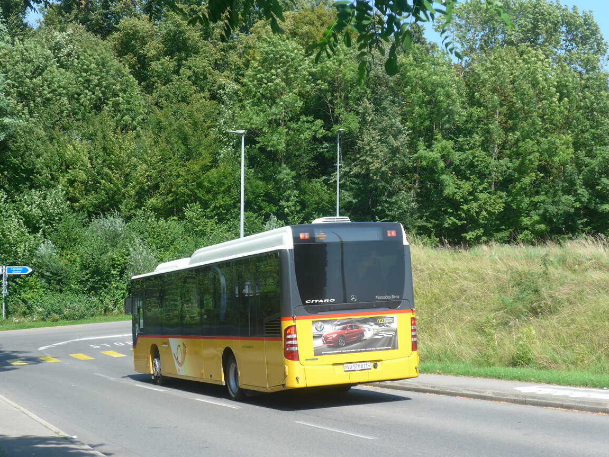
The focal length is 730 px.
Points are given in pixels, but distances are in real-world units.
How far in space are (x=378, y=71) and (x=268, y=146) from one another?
10.4 metres

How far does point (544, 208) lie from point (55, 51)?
4200 centimetres

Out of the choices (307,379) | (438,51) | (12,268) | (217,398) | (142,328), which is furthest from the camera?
(438,51)

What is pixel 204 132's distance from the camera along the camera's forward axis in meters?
62.0

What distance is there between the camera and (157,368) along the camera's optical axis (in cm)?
1944

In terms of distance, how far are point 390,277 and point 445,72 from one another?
147 ft

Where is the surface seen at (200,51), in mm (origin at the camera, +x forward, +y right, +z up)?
(66056, -9394, 16008)

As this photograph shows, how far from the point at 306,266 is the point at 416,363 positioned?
9.08ft

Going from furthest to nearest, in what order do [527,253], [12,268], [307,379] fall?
1. [12,268]
2. [527,253]
3. [307,379]

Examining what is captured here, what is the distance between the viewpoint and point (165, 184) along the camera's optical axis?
193 ft

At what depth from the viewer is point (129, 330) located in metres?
39.4

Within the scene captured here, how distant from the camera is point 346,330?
12768 mm

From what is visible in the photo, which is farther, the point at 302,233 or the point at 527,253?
the point at 527,253

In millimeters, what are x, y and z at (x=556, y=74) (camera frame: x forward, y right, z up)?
(55092, 19108, 11658)

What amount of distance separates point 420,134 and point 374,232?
45.0m

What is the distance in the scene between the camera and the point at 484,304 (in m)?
22.0

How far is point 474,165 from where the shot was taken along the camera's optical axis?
178 feet

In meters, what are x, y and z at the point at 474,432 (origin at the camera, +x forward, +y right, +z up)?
(9.79, 2.28, -2.73)

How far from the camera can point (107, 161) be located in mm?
56431

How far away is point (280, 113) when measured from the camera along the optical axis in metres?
57.1

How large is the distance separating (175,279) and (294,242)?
20.1 feet

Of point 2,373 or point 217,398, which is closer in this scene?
point 217,398

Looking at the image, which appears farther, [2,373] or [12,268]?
[12,268]
